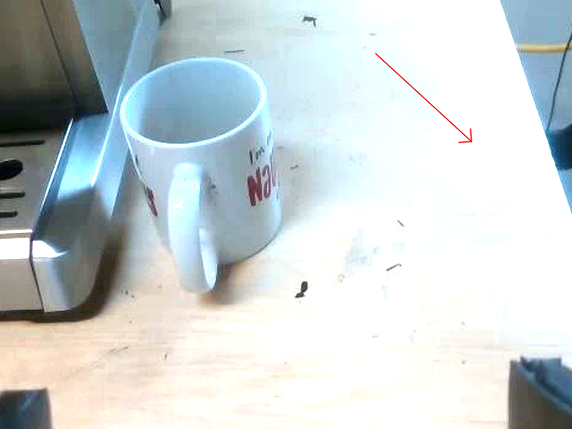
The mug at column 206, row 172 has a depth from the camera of 40 cm.
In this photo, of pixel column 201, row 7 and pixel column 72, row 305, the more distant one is pixel column 201, row 7.
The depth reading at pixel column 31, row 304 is 42 cm.
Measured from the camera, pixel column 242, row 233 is 44 cm away.
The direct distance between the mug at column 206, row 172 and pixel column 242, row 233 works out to 6 cm.
